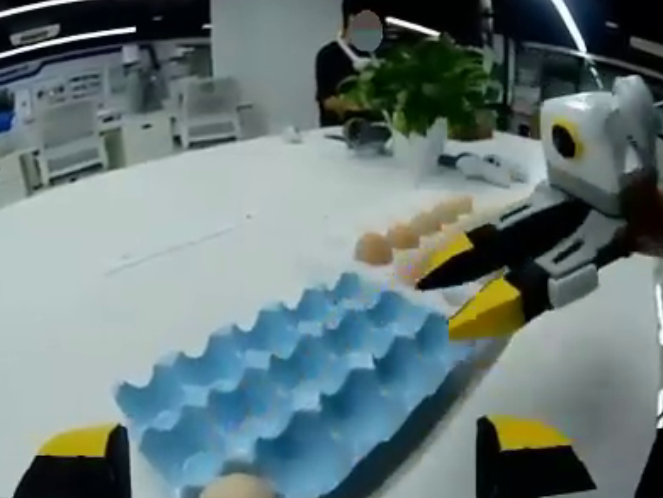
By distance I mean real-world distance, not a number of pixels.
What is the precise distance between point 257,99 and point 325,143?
243.0 cm

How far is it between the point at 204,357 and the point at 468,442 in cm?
19.6

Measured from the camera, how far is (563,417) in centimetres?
21.3

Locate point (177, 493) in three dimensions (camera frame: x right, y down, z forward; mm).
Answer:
(-75, 125, 140)

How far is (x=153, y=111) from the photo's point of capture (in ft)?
9.242

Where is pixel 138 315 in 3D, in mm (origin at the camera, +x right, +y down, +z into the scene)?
(-190, 66, 317)

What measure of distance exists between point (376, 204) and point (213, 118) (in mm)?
2438

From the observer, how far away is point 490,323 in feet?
0.605

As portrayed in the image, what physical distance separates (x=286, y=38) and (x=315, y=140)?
235.6cm

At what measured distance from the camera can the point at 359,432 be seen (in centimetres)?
19.1

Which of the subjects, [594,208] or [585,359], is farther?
[585,359]

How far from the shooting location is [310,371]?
0.238m

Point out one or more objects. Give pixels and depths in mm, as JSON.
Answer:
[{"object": "white tabletop", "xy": [50, 303], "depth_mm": 319}, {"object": "blue egg tray", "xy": [301, 379], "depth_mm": 231}]

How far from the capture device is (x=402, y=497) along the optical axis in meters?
0.172

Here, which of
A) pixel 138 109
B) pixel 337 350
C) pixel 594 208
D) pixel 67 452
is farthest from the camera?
pixel 138 109

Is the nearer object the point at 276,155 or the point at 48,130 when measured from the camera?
the point at 276,155

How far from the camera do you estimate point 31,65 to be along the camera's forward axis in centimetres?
383.7

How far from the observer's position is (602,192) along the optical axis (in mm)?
166
